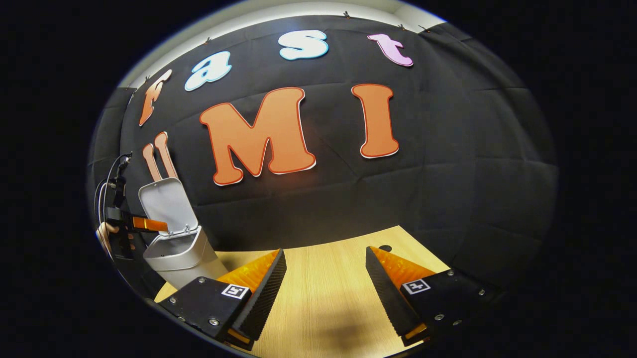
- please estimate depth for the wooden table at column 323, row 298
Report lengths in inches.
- approx. 12.5 inches
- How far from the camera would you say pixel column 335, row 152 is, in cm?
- approx. 47.3 centimeters
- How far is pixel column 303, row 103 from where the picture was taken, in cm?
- approx. 42.3 centimeters
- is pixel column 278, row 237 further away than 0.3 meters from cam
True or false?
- true
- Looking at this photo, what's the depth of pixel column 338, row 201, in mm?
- approx. 522 millimeters
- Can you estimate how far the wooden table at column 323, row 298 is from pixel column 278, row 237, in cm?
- approx. 30.3 centimeters
